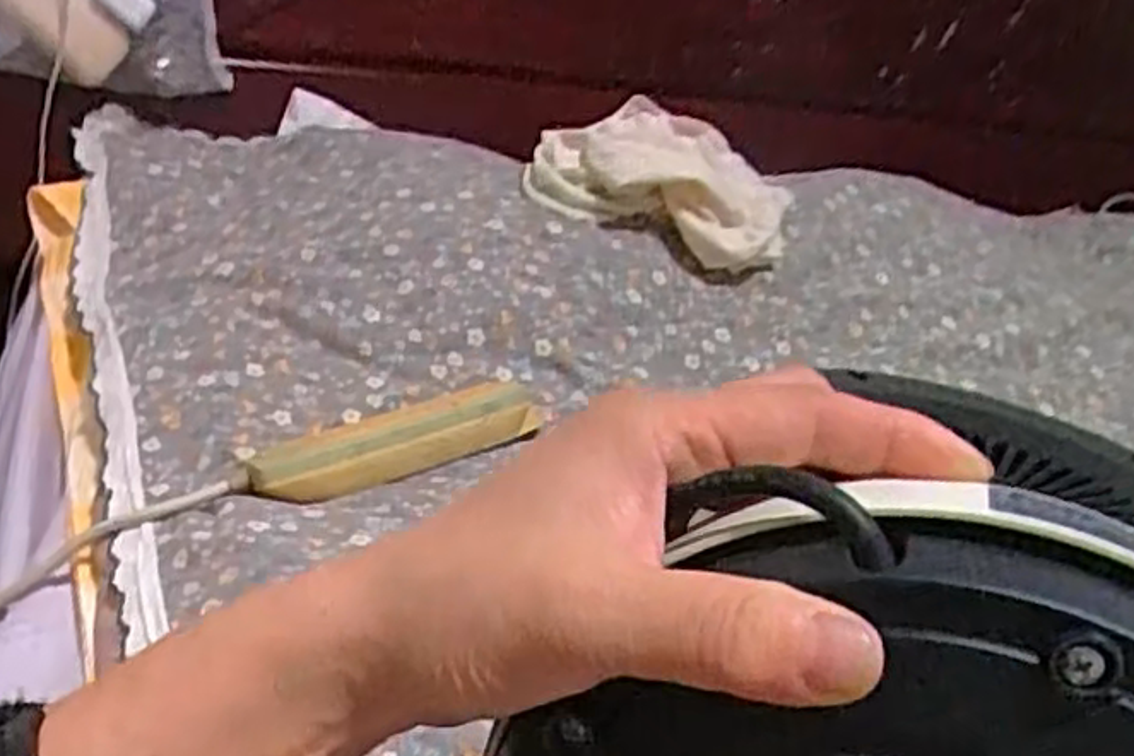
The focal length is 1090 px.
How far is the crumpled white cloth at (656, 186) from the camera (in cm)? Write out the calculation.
Edges: (539, 136), (783, 234)
Physical size: about 20.5 cm
Apparent size = sqrt((783 - 539)^2 + (234 - 136)^2) = 263 px
Depth = focal length * physical size / apparent size = 1090 * 20.5 / 263 = 85.0 cm
